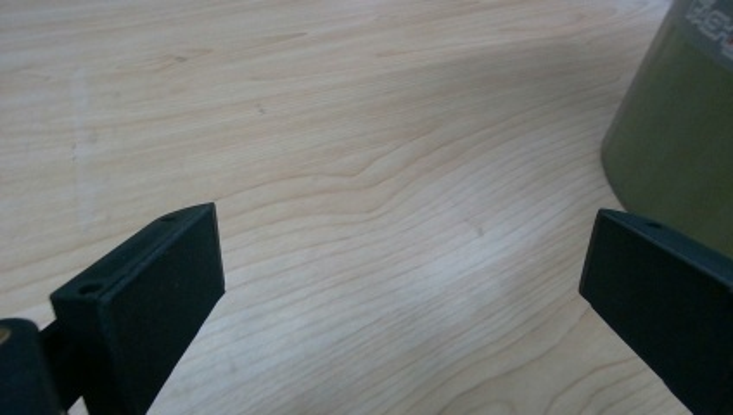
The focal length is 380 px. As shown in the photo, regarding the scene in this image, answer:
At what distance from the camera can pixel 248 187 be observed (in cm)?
18.2

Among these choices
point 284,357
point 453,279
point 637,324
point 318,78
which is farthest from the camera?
point 318,78

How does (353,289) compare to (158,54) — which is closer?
(353,289)

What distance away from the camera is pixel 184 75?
0.808 feet

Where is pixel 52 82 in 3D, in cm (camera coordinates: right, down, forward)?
(-19.8, -7.9, 23.5)

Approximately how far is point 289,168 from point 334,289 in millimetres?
73

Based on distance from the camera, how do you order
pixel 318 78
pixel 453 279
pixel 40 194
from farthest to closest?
pixel 318 78
pixel 40 194
pixel 453 279

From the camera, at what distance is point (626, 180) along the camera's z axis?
0.180 metres

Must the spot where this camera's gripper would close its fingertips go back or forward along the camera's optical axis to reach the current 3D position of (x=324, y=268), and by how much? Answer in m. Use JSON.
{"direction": "forward", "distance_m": 0.040}

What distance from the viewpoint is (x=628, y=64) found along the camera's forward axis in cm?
28.0

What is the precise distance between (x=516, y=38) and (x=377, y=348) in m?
0.279

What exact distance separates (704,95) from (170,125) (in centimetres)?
24.7

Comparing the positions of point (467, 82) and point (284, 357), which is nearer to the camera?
point (284, 357)

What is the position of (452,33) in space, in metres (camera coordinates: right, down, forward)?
(0.070, -0.142, 0.305)

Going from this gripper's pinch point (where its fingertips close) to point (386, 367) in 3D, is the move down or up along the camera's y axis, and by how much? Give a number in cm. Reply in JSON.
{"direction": "down", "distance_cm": 4.7}

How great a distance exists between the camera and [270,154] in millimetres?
198

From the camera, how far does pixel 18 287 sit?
142 mm

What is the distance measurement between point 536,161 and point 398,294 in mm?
114

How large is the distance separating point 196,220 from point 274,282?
0.237 feet

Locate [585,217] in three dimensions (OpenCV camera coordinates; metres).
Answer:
(0.104, 0.004, 0.178)

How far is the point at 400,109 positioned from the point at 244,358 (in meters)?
0.163

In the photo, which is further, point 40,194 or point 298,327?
point 40,194

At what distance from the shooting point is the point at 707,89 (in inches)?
5.36

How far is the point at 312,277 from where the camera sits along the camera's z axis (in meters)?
0.151

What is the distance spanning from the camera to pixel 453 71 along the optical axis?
263mm

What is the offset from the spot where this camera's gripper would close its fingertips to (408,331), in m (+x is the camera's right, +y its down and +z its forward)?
(0.006, 0.038, 0.024)

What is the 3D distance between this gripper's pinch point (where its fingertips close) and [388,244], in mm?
50
